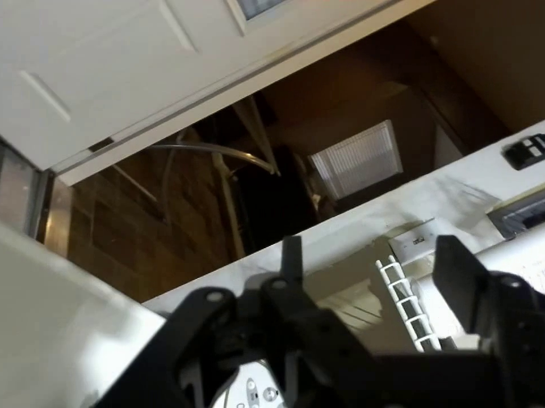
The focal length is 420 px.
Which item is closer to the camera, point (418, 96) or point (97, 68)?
point (97, 68)

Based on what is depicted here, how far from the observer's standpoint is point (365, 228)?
0.95 metres

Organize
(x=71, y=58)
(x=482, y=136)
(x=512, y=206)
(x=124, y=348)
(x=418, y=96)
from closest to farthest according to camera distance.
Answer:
(x=124, y=348)
(x=512, y=206)
(x=71, y=58)
(x=482, y=136)
(x=418, y=96)

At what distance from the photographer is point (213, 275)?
3.365ft

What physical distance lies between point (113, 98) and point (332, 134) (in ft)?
9.51

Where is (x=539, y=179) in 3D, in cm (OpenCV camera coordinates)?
(56.6, -5.2, 85.1)

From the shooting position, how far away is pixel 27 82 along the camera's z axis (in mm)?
1445

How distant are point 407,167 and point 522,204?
4.00 m

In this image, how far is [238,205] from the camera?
433.5 cm

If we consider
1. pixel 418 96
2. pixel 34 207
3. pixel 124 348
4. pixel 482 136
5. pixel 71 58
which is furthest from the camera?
pixel 418 96

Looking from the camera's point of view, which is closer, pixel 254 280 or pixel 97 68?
pixel 254 280

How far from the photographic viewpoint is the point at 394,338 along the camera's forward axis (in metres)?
0.80

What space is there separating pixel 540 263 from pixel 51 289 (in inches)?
20.91

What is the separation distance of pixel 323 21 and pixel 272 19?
189 mm

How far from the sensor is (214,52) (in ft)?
4.90

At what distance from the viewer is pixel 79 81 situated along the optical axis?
1.48 m

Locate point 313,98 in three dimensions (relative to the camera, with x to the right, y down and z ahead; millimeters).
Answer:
(409, -1059, 4152)

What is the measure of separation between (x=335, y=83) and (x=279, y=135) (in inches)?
31.10

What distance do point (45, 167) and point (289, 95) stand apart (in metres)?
2.91

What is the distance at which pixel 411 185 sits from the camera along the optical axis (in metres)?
0.97

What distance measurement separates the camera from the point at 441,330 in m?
0.48

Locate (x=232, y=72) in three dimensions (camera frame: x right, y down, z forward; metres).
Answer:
(-0.147, -0.491, 1.564)

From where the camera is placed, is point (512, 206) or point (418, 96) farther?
point (418, 96)
